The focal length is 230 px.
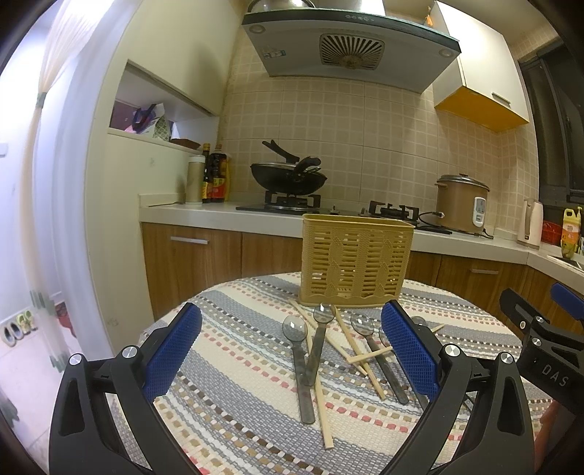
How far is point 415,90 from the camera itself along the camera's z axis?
36.37 inches

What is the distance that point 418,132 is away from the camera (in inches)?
39.55

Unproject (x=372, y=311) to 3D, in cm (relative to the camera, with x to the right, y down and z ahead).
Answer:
(13.7, 11.9, 35.3)

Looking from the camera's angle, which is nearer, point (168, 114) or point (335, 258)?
point (335, 258)

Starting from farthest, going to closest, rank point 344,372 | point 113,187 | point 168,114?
point 168,114
point 113,187
point 344,372

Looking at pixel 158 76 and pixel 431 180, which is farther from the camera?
pixel 431 180

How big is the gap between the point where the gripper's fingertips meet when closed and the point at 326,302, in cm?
25.2

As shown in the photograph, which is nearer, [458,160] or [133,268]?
[133,268]

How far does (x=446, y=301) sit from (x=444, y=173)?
1004mm

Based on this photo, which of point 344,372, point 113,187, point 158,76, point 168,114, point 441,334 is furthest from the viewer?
point 168,114

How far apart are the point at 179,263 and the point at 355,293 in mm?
585

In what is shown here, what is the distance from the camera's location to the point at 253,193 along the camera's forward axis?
3.931 ft

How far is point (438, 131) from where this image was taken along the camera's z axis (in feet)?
3.216

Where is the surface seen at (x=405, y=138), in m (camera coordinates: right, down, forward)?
(0.620, -0.563, 1.025)

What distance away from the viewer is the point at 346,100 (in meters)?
1.027

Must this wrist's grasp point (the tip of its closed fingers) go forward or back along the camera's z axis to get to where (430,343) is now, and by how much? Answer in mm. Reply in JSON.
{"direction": "back", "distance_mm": 62}

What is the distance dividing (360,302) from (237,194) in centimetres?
101.2

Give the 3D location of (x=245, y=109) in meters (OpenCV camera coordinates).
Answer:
(-0.261, -0.749, 1.104)

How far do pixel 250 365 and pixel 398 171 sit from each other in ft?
3.829

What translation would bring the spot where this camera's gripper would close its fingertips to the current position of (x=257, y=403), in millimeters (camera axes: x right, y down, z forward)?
(-33, 121, 43)

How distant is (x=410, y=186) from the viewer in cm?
107.7

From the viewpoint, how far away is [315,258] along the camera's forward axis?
1.157ft

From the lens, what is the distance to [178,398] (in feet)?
0.525

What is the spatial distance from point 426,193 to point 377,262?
0.989 meters

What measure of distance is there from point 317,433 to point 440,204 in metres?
1.035

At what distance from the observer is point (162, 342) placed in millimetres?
70

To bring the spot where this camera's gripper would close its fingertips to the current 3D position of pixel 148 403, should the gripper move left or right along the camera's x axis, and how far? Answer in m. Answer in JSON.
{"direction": "left", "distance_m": 0.040}
